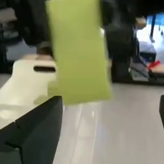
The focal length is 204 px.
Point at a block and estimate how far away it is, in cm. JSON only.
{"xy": [78, 47], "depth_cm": 11.4}
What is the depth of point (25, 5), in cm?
16.8
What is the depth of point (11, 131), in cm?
6.7
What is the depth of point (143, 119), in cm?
43.7
